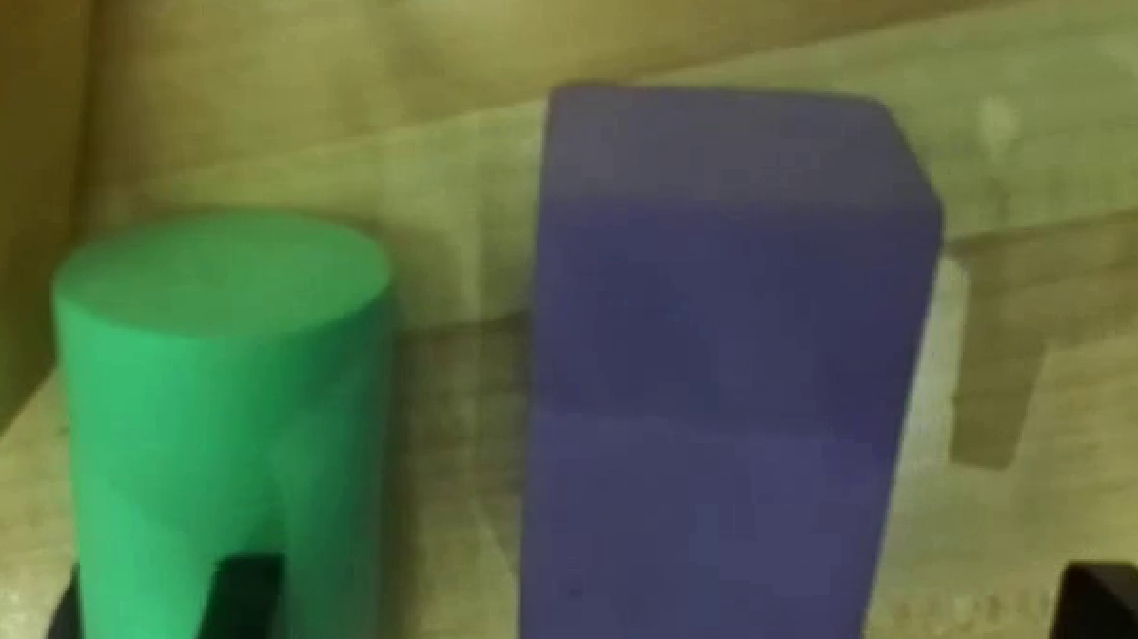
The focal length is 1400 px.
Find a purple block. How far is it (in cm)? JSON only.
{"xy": [741, 208], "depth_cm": 12.5}
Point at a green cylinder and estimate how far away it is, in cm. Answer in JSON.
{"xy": [225, 312], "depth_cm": 14.6}
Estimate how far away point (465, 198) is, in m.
0.170
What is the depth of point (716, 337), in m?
0.130
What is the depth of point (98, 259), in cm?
15.7
